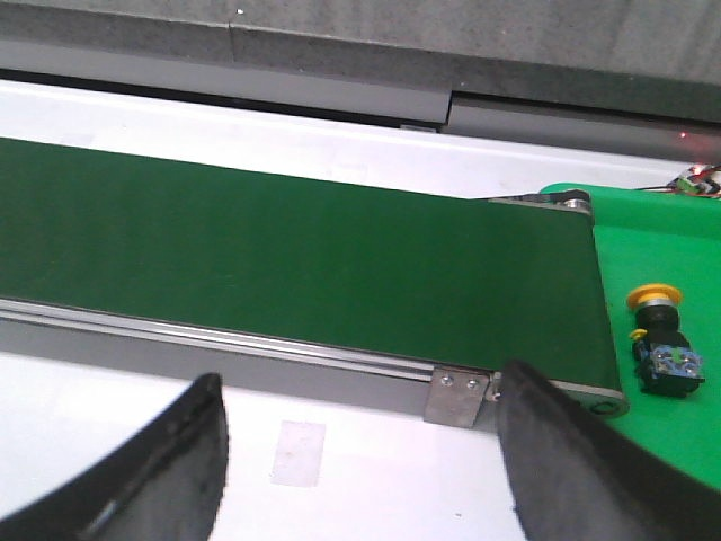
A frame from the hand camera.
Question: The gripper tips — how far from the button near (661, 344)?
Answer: 348 mm

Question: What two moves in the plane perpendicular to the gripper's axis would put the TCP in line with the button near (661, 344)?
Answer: right 209 mm, down 124 mm

